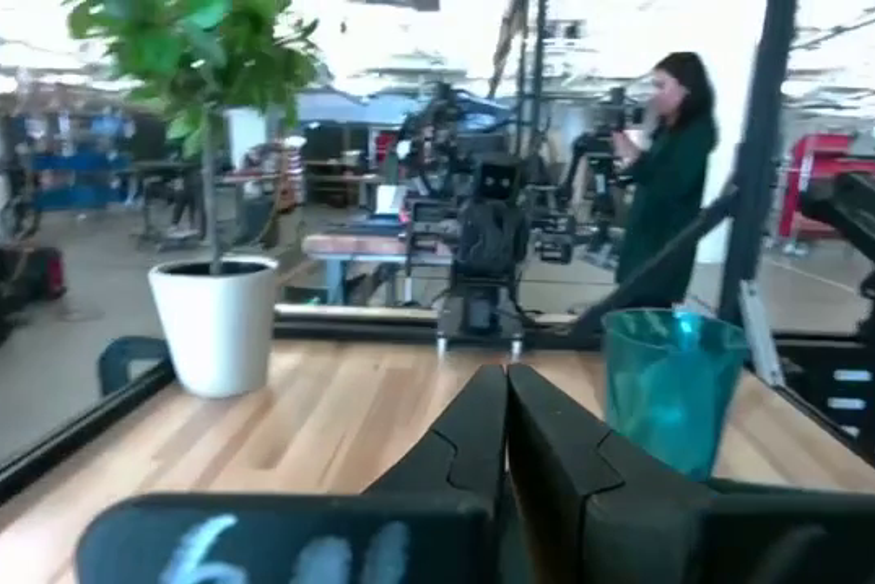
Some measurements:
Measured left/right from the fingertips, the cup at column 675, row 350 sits 11.6 centimeters right.
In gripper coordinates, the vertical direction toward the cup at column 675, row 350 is down.
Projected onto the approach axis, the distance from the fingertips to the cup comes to 18.5 centimeters.
